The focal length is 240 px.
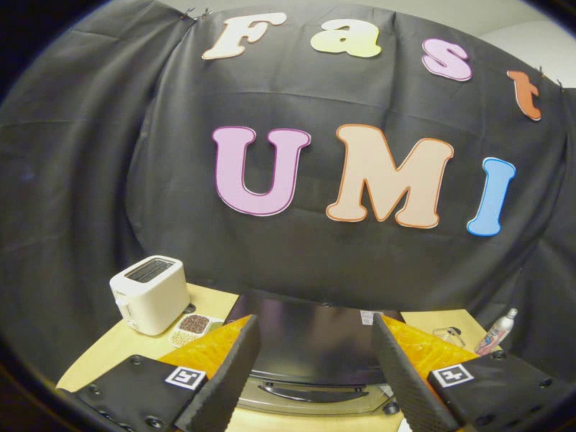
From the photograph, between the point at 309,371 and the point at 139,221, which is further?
the point at 139,221

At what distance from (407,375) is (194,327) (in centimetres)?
61.7

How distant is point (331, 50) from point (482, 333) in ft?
3.953

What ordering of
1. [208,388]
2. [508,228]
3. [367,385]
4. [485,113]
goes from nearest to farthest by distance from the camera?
[208,388]
[367,385]
[485,113]
[508,228]

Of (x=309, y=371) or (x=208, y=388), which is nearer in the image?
(x=208, y=388)

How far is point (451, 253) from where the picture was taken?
0.641 m

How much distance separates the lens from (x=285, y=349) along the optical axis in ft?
1.016

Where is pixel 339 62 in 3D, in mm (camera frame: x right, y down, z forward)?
(135, -554, 574)

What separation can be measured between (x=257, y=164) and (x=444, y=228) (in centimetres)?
62.9

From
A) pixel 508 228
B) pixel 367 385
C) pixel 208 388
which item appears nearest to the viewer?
pixel 208 388

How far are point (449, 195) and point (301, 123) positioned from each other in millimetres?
514

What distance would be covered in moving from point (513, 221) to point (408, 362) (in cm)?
91.9

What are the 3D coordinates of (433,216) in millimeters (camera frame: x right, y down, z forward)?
(443, -4, 626)

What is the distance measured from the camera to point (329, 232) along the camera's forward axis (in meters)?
0.694

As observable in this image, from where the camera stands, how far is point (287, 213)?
0.703 meters

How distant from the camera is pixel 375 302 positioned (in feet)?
2.372

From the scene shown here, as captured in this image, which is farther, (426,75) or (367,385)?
(426,75)

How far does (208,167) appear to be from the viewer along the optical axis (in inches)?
28.19

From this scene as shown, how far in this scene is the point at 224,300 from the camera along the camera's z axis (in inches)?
28.59

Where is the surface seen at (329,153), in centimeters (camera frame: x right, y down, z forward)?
(11.4, -20.6, 64.2)

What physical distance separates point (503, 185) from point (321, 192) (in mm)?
652

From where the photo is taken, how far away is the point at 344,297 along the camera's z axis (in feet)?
2.410

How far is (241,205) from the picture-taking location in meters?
0.723
